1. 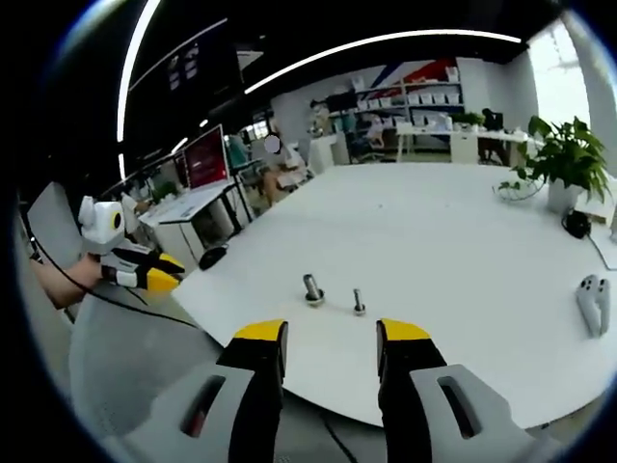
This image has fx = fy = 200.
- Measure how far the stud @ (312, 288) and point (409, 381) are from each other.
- 31.3 cm.
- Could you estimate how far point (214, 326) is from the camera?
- 36.1 cm.
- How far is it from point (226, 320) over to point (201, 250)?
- 184.9 cm.
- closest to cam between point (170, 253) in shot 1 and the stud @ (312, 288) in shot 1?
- The stud @ (312, 288) in shot 1.
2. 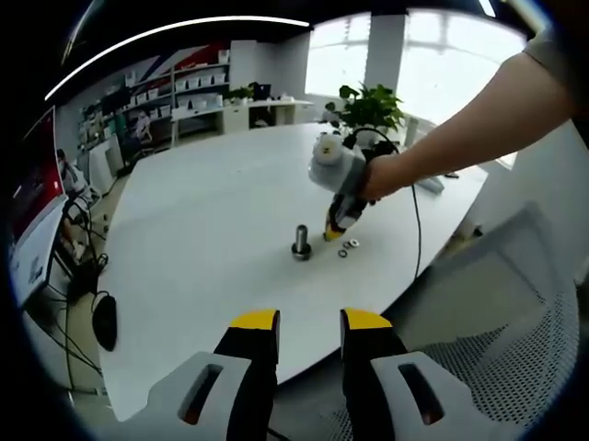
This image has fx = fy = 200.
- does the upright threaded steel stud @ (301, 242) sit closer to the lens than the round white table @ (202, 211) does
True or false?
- True.
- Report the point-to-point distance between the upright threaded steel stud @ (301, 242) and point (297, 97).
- 472.7 cm.
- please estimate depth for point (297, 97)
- 394.3 cm.
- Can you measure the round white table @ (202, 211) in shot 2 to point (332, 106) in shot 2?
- 85.8 cm.
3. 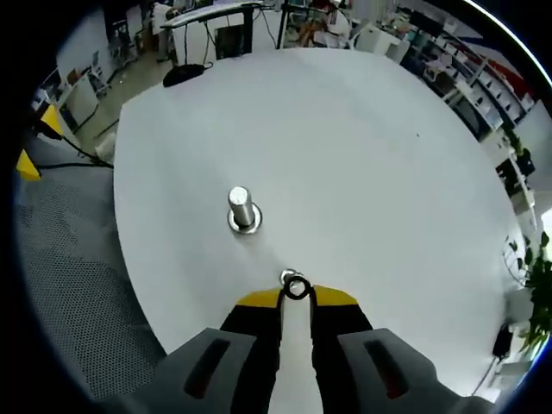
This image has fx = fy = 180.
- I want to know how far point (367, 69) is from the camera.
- 45.4 cm.
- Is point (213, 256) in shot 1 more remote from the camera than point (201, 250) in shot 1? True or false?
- False.
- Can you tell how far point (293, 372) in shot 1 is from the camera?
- 25.4 cm.
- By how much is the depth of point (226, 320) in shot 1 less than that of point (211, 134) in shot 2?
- 328.3 cm.
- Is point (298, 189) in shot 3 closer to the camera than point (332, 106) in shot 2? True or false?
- True.
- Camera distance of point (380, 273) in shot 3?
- 19.3 cm.
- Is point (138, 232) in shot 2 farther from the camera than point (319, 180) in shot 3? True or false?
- True.
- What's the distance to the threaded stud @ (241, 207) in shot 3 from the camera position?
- 14.2 cm.
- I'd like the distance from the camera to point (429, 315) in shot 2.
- 26.4 cm.
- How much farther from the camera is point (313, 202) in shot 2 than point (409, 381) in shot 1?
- 45.3 cm.
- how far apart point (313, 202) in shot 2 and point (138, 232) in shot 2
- 47.8 cm.
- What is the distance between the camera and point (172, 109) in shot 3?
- 26.5 cm.
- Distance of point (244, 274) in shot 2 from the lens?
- 32.1 cm.
